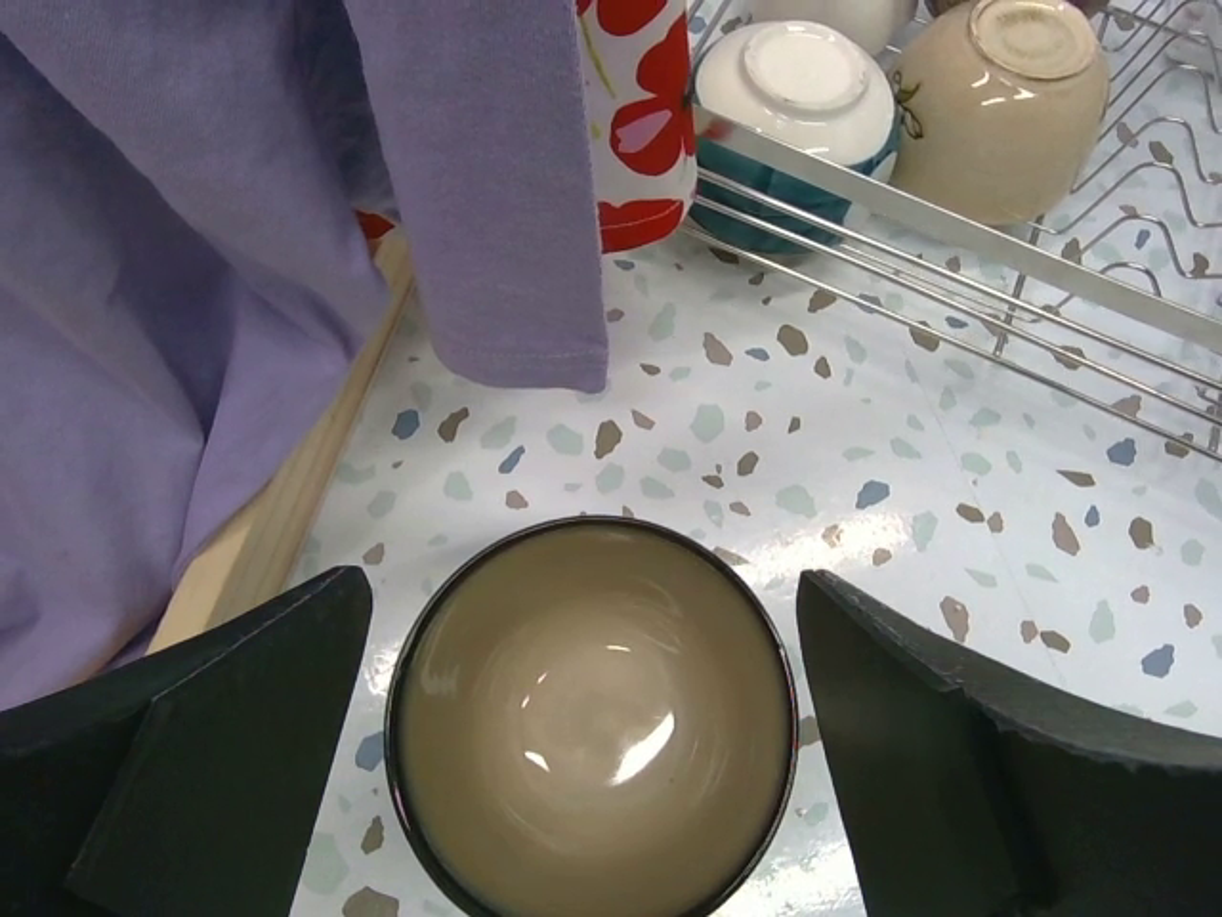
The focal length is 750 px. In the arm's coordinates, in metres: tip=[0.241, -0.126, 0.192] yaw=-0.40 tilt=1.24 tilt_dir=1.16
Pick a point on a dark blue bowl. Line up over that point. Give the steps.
Dark blue bowl: pixel (728, 163)
Where the gripper would land: (582, 672)
Gap right in the image ≈ 0.062 m
Gap up in the image ≈ 0.223 m
Image right, in the arm's axes = (cos(yaw), sin(yaw)) = (cos(-0.40), sin(-0.40)) = (0.921, -0.389)
Image up, in the arm's axes = (-sin(yaw), cos(yaw)) = (0.389, 0.921)
Move = gap right * image right + gap up * image up = 0.062 * (0.921, -0.389) + 0.223 * (0.389, 0.921) = (0.144, 0.181) m
New position = tip + move = (0.241, -0.126) + (0.144, 0.181) = (0.385, 0.055) m
Length of the move = sqrt(0.144^2 + 0.181^2) = 0.231 m
Lined up before moving (within 0.02 m)? 0.231 >= 0.02, so no
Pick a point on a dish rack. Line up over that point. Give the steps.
Dish rack: pixel (1110, 295)
Where the gripper would land: (582, 672)
Gap right in the image ≈ 0.201 m
Gap up in the image ≈ 0.136 m
Image right, in the arm's axes = (cos(yaw), sin(yaw)) = (cos(-0.40), sin(-0.40)) = (0.921, -0.389)
Image up, in the arm's axes = (-sin(yaw), cos(yaw)) = (0.389, 0.921)
Move = gap right * image right + gap up * image up = 0.201 * (0.921, -0.389) + 0.136 * (0.389, 0.921) = (0.238, 0.047) m
New position = tip + move = (0.241, -0.126) + (0.238, 0.047) = (0.479, -0.079) m
Length of the move = sqrt(0.238^2 + 0.047^2) = 0.243 m
Lined up before moving (within 0.02 m)? 0.243 >= 0.02, so no
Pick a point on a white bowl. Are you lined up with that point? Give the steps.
White bowl: pixel (791, 81)
Where the gripper would land: (582, 672)
Gap right in the image ≈ 0.087 m
Gap up in the image ≈ 0.248 m
Image right, in the arm's axes = (cos(yaw), sin(yaw)) = (cos(-0.40), sin(-0.40)) = (0.921, -0.389)
Image up, in the arm's axes = (-sin(yaw), cos(yaw)) = (0.389, 0.921)
Move = gap right * image right + gap up * image up = 0.087 * (0.921, -0.389) + 0.248 * (0.389, 0.921) = (0.177, 0.195) m
New position = tip + move = (0.241, -0.126) + (0.177, 0.195) = (0.418, 0.069) m
Length of the move = sqrt(0.177^2 + 0.195^2) = 0.263 m
Lined up (within 0.02 m)? 0.263 >= 0.02, so no
